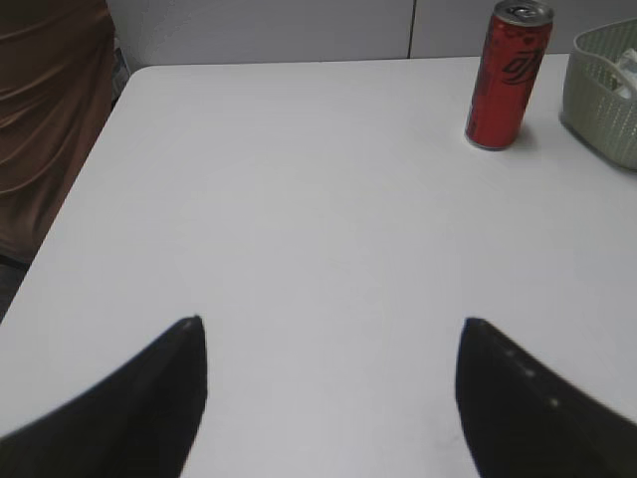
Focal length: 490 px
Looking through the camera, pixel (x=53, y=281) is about 16.8 inches away.
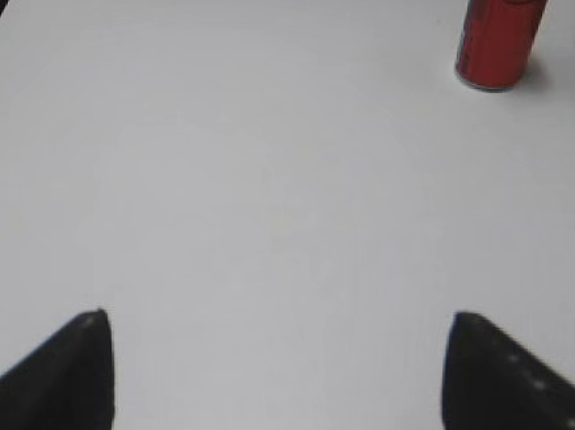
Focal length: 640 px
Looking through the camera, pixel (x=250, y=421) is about 13.8 inches away.
